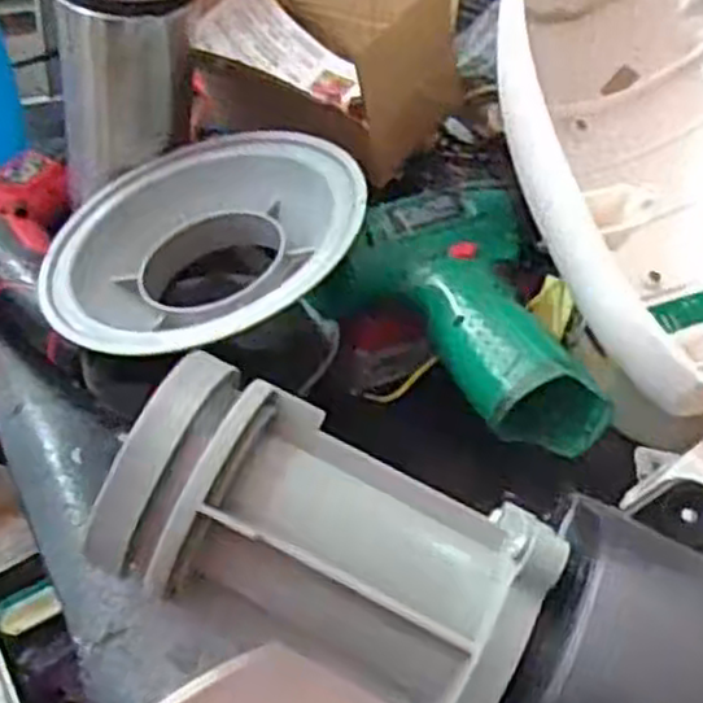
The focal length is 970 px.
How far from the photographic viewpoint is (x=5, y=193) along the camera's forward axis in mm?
535

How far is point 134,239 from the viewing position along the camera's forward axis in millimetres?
474

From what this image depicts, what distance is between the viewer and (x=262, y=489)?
257 mm

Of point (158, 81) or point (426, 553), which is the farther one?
point (158, 81)

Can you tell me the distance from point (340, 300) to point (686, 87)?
23.1 centimetres

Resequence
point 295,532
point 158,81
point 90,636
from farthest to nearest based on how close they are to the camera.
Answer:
1. point 158,81
2. point 90,636
3. point 295,532

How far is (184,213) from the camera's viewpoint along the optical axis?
478 millimetres

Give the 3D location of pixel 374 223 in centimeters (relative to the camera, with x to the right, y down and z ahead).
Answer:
(1.1, -6.2, 47.1)

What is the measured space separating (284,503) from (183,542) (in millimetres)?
29

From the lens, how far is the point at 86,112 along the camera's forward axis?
0.487 meters

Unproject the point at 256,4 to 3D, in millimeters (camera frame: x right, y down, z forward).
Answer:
(-58, -211, 576)

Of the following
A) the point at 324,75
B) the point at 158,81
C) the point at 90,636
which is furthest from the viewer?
the point at 324,75

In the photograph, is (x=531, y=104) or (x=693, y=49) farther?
(x=693, y=49)

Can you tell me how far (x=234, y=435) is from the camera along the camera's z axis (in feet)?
0.832

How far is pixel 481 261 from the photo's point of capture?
494mm

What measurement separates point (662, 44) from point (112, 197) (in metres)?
0.310

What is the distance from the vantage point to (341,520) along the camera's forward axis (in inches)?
10.54

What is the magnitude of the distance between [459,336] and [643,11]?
222 mm

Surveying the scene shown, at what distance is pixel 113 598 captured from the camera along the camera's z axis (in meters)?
0.406

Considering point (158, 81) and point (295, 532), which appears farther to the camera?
point (158, 81)

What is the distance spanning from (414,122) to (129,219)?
0.164 metres

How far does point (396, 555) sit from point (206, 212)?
0.257 metres

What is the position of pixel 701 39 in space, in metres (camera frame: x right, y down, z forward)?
(0.188, -0.169, 0.527)
